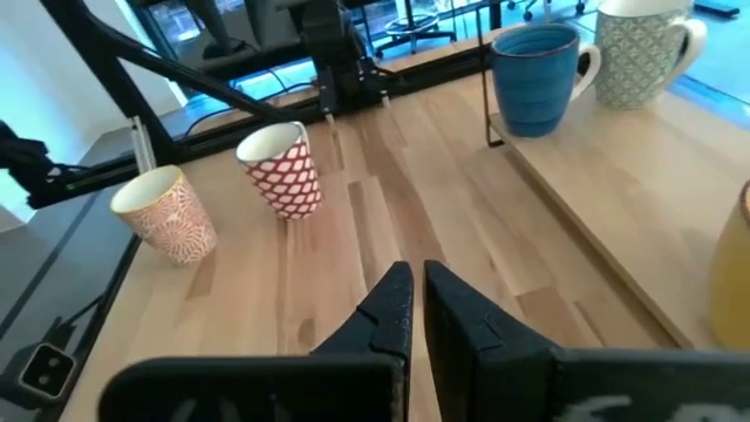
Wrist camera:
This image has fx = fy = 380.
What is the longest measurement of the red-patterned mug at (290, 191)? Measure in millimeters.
Best guess, 123 millimeters.
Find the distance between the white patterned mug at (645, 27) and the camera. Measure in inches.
The depth is 14.5 inches.
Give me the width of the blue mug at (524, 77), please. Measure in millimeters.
It's about 115 millimeters across.
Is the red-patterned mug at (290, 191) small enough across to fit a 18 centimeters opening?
yes
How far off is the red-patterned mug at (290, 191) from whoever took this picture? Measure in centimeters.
That's 46.8 centimeters.
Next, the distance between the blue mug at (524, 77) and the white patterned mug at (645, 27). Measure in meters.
It comes to 0.123 meters.
